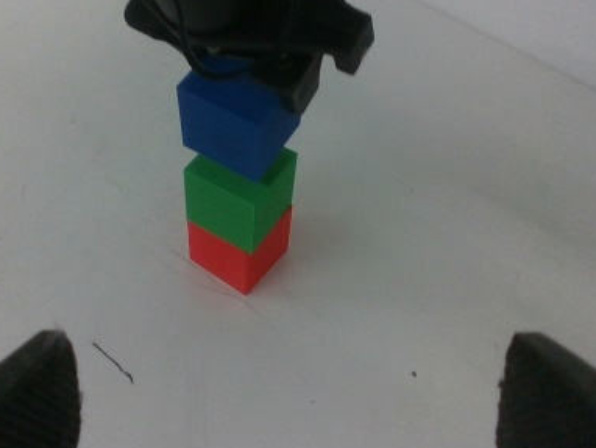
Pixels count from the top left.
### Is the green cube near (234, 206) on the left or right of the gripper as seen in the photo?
left

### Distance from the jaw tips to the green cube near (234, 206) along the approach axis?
287 mm

